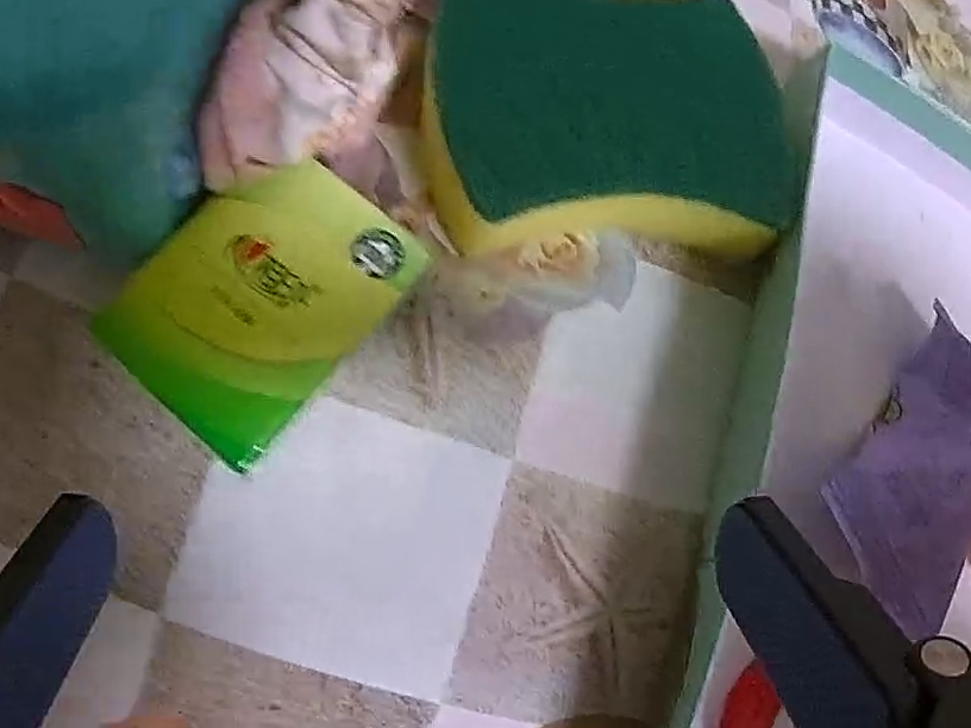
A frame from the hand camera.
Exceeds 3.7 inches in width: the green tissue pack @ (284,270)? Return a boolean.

False

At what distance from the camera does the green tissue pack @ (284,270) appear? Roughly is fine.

~6 inches

